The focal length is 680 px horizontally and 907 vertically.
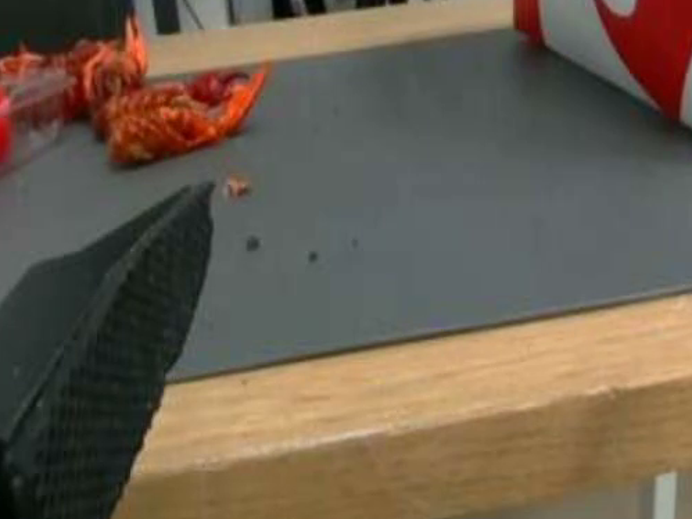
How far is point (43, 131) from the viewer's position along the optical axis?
41.8cm

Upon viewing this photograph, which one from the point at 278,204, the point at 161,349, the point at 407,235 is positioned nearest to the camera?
the point at 161,349

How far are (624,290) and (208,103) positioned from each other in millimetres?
268

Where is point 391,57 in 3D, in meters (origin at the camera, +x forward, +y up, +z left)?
(0.514, 0.117, -0.036)

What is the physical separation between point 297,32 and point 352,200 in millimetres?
440

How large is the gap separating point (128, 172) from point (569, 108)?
0.755 ft

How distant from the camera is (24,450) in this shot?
74mm

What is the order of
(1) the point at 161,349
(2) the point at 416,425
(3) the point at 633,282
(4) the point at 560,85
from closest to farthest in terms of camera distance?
(1) the point at 161,349
(2) the point at 416,425
(3) the point at 633,282
(4) the point at 560,85

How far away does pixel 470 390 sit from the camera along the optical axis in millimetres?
169

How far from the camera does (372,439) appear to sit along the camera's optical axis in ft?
0.538

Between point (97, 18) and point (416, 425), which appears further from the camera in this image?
point (97, 18)

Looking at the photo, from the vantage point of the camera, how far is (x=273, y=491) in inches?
6.61

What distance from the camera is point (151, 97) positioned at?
0.363 meters

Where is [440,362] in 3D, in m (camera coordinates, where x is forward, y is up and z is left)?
(0.182, -0.021, -0.026)

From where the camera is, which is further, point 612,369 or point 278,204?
point 278,204

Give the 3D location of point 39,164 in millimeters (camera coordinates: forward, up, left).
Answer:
(397, 41, 169)

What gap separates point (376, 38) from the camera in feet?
1.991

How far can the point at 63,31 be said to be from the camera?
2.321 feet

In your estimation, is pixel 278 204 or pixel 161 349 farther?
pixel 278 204

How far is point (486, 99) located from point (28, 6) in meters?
0.521

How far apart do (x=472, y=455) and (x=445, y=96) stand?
25.4cm

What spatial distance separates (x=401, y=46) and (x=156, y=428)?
0.406 meters

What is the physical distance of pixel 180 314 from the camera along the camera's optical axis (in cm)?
11.1
